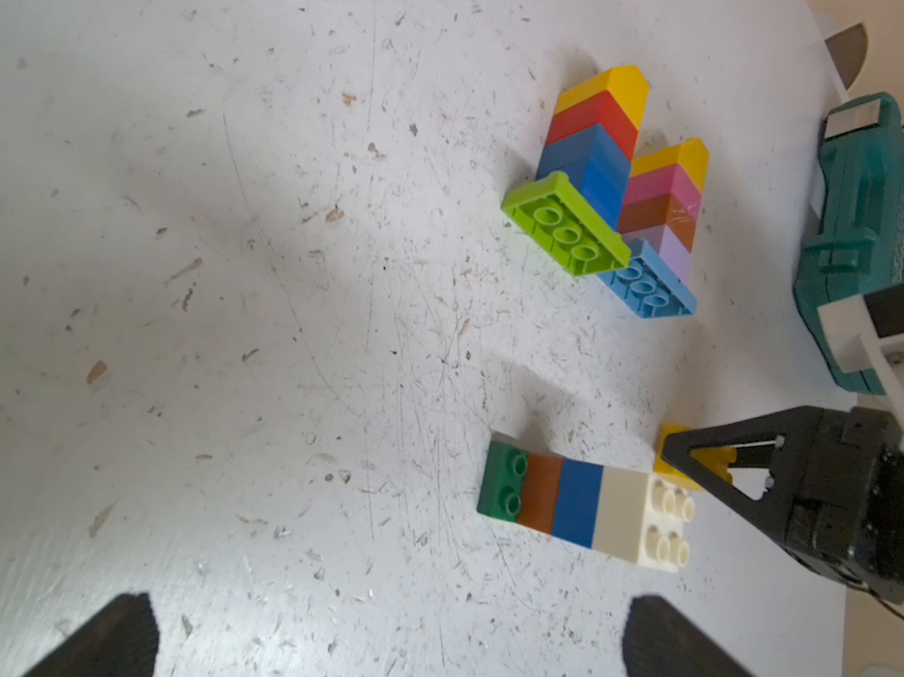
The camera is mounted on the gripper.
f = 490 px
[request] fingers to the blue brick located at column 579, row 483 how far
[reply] roughly 13.2 cm
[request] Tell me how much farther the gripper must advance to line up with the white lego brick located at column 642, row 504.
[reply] roughly 7.4 cm
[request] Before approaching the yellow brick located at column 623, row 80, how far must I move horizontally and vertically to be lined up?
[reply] 11.7 cm right and 8.9 cm up
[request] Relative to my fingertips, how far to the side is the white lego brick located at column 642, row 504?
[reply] 9.4 cm right
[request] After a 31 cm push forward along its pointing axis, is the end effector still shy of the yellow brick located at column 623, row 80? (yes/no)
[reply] no
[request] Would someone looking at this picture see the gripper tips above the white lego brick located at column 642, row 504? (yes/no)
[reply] no
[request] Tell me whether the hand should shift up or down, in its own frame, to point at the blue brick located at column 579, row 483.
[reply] down
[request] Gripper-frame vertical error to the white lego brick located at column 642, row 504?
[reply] 4.3 cm down
